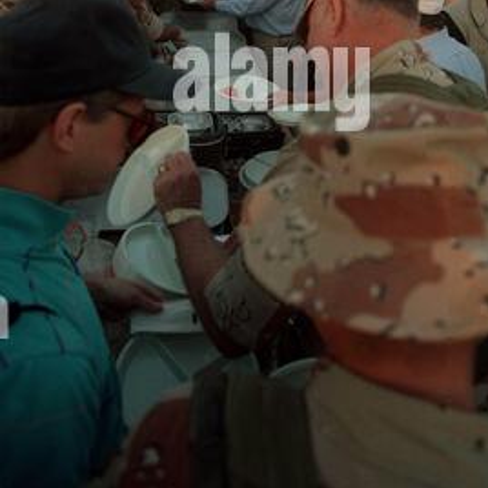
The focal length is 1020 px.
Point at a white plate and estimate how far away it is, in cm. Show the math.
Position in the image: (159, 368)
Endpoints: (122, 396), (204, 335)
Size in the image = √((204 − 122)² + (396 − 335)²) = 102 px
True size ≈ 24.8 cm
Distance = focal length × true size ÷ size in the image = 1020 × 24.8 ÷ 102 = 248.0 cm
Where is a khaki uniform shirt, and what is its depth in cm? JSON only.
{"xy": [403, 441], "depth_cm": 186.4}
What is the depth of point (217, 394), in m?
1.964
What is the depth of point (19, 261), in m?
2.181
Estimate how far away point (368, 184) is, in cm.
188.6
